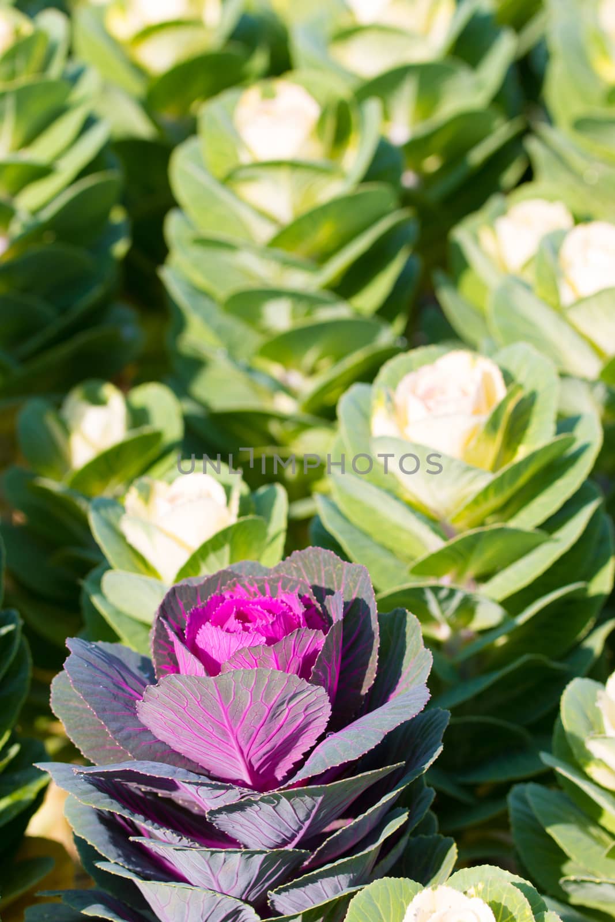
Q1. Find the distance between the outer leaf at (239, 721) and the rosette of leaves at (285, 260). (Unit: cm) Round it. Number only.
A1. 41

Q2. Where along the depth axis is the rosette of leaves at (285, 260), counting from the camera? (Unit: cm) Round it. Number only.
A2. 91

Q3. Planning a pinch grasp on the rosette of leaves at (285, 260): how wide is it? (Unit: cm) Round it. Number only.
A3. 16

Q4. How far from the camera would you say the magenta ruffled center is? (Unit: cm) Round it. Number only.
A4. 59

Q5. Longest side of the magenta ruffled center — how long? (Unit: cm) Round it. Number only.
A5. 6

